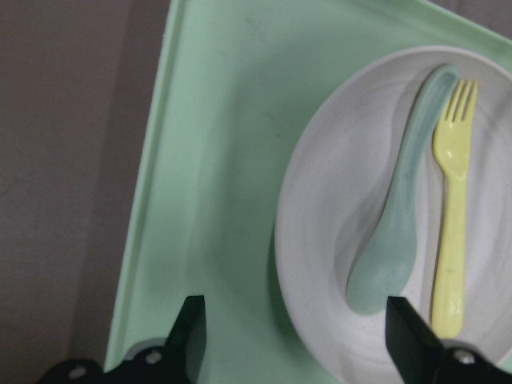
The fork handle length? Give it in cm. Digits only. 10.6
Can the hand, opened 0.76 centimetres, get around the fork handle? Nope
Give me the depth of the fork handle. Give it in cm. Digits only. 24.4
